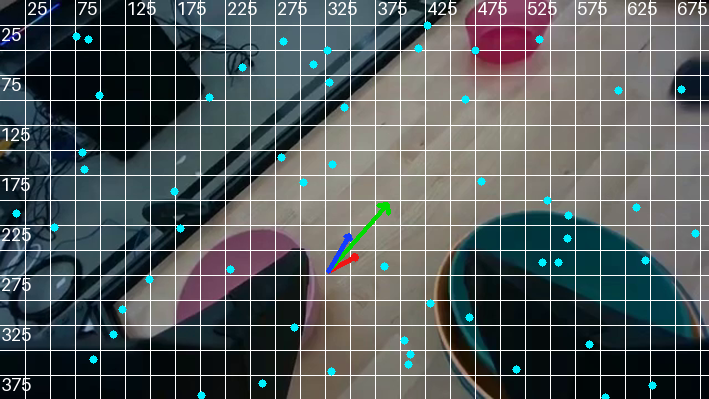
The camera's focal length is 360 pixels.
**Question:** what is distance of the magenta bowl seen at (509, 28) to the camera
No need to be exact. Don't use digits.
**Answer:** fifty-four centimetres

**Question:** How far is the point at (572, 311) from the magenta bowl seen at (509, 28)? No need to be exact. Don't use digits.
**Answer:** fifty-eight centimetres

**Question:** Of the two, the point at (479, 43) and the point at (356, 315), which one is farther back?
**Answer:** the point at (479, 43)

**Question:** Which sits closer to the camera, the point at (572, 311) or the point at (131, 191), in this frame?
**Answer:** the point at (572, 311)

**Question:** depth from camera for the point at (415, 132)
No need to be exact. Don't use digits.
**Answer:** fifty centimetres

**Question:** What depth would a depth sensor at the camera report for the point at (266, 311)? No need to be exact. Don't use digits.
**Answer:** seven centimetres

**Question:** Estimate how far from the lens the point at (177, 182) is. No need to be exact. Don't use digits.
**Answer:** one hundred seventy-three centimetres

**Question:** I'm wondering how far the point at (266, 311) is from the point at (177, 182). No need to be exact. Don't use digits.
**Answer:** one hundred eighty-seven centimetres

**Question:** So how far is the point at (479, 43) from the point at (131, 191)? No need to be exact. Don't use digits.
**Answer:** one hundred eighty-two centimetres

